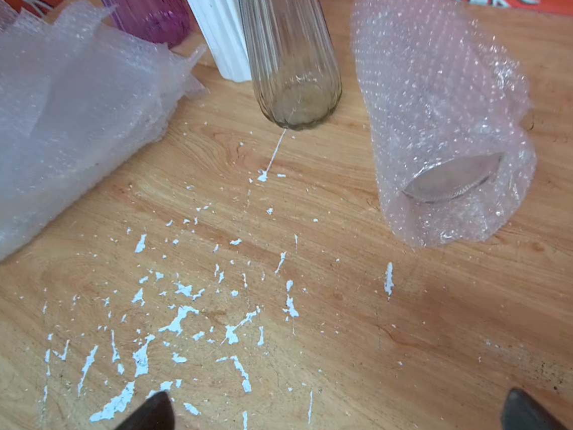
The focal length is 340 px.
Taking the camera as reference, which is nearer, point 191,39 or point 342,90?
point 342,90

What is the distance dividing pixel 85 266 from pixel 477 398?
14.65 inches

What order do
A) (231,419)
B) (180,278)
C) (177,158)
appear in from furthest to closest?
(177,158) > (180,278) > (231,419)

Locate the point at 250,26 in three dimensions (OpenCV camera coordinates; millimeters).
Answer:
(-32, -169, 337)

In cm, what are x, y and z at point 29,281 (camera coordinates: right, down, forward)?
(-24.7, 6.1, 37.7)

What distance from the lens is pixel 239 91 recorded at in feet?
1.502

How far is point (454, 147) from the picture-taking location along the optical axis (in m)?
0.229

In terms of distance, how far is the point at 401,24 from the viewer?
305 mm

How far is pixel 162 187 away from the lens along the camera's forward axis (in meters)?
0.401

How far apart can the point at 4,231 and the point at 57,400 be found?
0.183m

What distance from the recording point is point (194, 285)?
33.2cm

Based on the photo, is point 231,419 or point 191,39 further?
point 191,39

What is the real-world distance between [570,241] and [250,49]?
348 millimetres

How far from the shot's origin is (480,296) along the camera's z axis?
261 mm

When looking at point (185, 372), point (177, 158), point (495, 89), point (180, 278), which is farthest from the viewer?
point (177, 158)

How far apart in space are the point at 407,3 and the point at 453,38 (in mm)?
70

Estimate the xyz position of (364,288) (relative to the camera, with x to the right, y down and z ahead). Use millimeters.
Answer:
(69, 60, 290)

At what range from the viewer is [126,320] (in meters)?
0.331

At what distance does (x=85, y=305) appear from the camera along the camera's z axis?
349mm

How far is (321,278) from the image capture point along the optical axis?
30.3cm

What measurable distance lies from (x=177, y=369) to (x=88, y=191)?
23.2 cm

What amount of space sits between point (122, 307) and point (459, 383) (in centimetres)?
29.8

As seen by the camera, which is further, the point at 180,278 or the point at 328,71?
the point at 328,71
